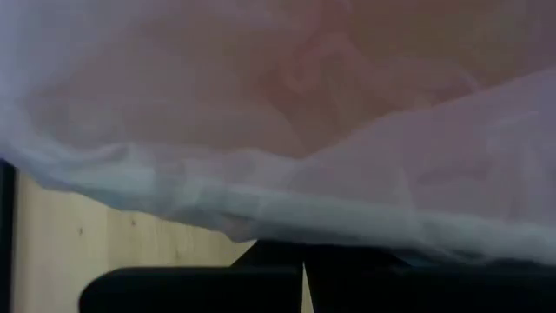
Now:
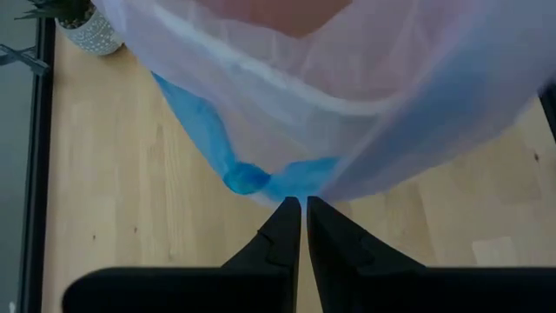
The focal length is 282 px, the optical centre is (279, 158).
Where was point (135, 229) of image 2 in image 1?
[133, 224]
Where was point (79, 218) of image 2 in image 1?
[60, 209]
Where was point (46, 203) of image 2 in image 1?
[15, 189]
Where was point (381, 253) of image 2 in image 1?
on the gripper
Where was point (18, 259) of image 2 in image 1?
out of view
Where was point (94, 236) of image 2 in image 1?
[79, 231]
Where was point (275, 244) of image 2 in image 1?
on the gripper
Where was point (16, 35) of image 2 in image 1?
out of view
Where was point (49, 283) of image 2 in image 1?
[21, 287]
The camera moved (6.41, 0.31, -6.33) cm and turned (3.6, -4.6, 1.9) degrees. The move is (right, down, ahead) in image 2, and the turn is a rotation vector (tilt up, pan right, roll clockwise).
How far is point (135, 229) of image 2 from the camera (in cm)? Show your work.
Match in image 1: (133, 224)
Lens distortion: small
With the camera's turn undone = (133, 224) rotated by (-3.6, 4.6, -1.9) degrees = (161, 245)
Disparity in x = 161 − 135 = 26 px
Pixels from centre = 161 − 279 = -118 px
Depth = (focal length × move right − pixels from centre × move ahead) ÷ disparity = (282 × 6.41 − (-118) × (-6.33)) ÷ 26 = (1807.62 − 746.94) ÷ 26 = 1060.68 ÷ 26 = 40.8 cm
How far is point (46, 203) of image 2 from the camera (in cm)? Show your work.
Match in image 1: (15, 189)
Lens distortion: small
With the camera's turn undone = (15, 189) rotated by (-3.6, 4.6, -1.9) degrees = (54, 212)
Disparity in y = 212 − 203 = 9 px, too small to triangulate
Depth by eye ≈ 45.6 cm
